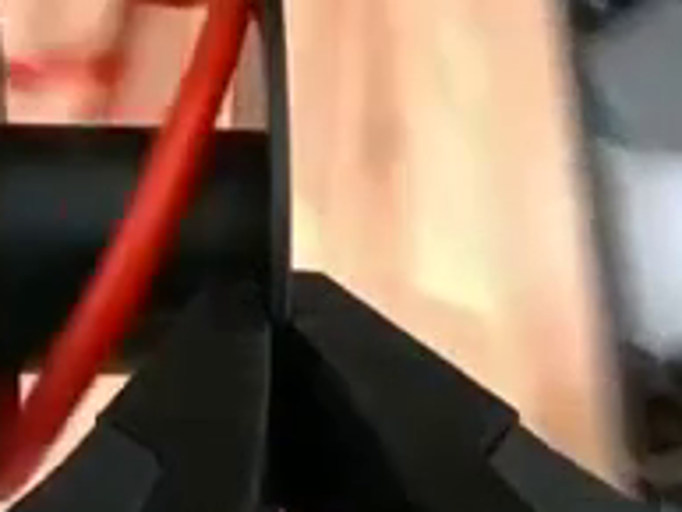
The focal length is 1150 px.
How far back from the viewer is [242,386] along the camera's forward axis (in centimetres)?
7.9

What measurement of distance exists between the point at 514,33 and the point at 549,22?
0.095 ft

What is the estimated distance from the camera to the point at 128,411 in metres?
0.074

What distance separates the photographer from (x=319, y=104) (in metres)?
0.458

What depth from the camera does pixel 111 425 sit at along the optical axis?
0.238 ft

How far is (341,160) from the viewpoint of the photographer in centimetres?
45.2

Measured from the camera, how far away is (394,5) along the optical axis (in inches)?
20.06

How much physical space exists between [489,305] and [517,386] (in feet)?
0.106

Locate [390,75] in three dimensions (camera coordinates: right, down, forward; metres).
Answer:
(0.019, -0.076, 0.489)

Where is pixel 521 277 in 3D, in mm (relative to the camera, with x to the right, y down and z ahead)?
(69, 7, 483)

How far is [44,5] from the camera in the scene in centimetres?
40.0

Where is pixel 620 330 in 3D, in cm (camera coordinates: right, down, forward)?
(11.1, 2.9, 50.2)

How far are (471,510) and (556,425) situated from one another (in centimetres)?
40.4

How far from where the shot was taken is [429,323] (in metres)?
0.444

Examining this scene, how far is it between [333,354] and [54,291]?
3.8 centimetres

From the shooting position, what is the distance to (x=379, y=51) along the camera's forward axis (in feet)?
1.612
